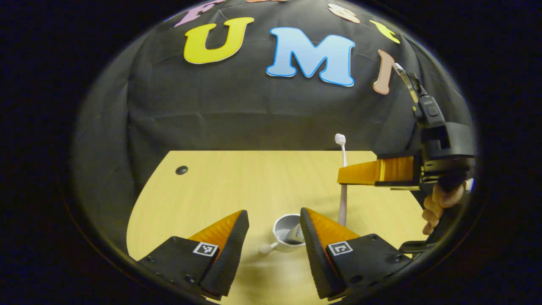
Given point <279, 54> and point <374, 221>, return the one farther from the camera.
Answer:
Point <279, 54>
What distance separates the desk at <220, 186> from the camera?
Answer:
407 mm
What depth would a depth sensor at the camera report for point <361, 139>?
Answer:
672 mm
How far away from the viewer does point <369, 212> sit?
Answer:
323 mm
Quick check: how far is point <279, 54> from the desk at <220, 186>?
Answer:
610 mm
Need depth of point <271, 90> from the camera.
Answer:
494 mm
